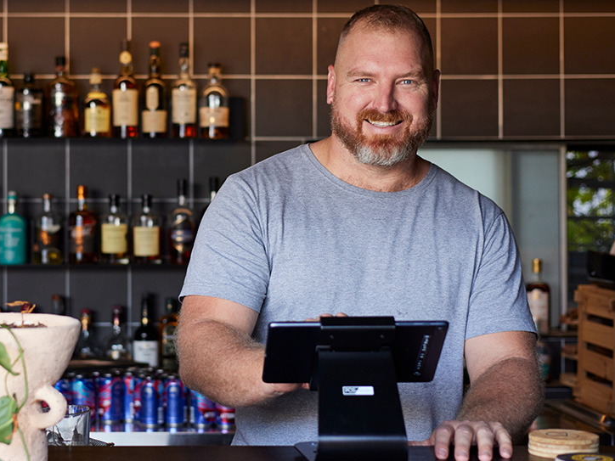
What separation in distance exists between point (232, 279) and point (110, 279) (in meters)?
1.58

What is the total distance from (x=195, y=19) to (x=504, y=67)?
1062mm

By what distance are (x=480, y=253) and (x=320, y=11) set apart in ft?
5.16

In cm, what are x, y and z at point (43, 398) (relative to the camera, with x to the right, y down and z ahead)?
(-22, 14, 65)

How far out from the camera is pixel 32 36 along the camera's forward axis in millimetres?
2661

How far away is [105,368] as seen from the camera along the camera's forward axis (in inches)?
91.2

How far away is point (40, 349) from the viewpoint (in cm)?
64

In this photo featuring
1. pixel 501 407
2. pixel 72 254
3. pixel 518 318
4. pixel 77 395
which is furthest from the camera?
pixel 72 254

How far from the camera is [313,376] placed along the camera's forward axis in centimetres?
80

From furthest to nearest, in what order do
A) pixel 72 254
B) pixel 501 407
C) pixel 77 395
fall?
pixel 72 254 → pixel 77 395 → pixel 501 407

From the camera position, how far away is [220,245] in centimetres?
122

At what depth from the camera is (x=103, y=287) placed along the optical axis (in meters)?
2.66

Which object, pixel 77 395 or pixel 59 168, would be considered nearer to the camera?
pixel 77 395

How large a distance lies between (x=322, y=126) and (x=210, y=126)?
381 millimetres

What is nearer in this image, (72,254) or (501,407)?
(501,407)

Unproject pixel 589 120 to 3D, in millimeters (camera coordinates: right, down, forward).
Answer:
(964, -375, 2704)

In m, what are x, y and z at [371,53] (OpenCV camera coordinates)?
(0.10, -0.29, 1.27)

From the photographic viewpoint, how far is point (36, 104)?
8.49 feet

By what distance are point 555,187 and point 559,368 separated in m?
0.63

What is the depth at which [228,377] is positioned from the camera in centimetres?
100

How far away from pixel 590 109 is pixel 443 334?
85.9 inches

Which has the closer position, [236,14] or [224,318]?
[224,318]

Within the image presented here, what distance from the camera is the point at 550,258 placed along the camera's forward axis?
2747mm
